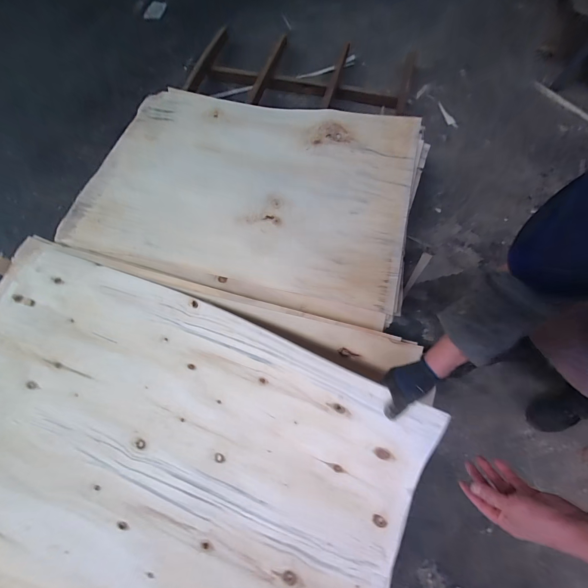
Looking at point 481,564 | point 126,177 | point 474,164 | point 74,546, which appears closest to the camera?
point 74,546

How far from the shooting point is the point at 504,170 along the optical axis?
1266 millimetres

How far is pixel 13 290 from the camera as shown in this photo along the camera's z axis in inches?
31.59

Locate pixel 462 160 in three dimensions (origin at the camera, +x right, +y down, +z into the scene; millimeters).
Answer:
(819, -646, 1288)

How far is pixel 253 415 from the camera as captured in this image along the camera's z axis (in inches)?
25.83

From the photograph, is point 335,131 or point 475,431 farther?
point 335,131

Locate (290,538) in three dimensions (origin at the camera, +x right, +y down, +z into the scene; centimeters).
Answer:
(-0.8, 54.8, 59.6)

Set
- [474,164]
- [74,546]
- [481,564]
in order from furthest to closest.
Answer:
[474,164] → [481,564] → [74,546]

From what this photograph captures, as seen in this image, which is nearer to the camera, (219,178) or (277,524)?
(277,524)

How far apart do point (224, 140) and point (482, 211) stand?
3.781 feet

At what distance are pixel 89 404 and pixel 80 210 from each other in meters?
0.70

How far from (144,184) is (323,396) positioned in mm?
991

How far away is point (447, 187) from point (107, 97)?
1771mm

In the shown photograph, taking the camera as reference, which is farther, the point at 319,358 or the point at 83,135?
the point at 83,135

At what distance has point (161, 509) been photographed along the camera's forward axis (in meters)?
0.62

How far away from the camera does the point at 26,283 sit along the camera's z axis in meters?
0.81

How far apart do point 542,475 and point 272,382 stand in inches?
37.35

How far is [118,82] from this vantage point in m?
1.41

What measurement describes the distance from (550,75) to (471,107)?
399 mm

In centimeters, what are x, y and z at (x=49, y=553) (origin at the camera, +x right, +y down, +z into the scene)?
(-54.7, 58.2, 59.5)

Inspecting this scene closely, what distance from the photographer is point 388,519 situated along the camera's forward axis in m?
0.57

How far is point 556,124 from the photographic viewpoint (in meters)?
1.28

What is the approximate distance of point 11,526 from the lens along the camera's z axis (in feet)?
2.01
